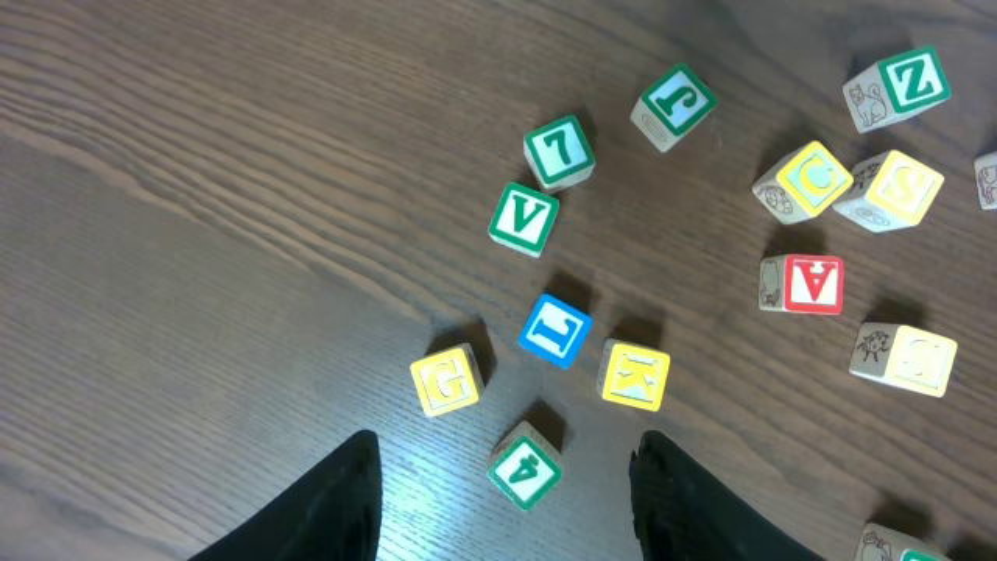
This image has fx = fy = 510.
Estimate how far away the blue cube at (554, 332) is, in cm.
26.4
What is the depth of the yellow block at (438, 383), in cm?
26.8
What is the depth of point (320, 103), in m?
0.306
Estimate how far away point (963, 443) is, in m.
0.277
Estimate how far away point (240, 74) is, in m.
0.309
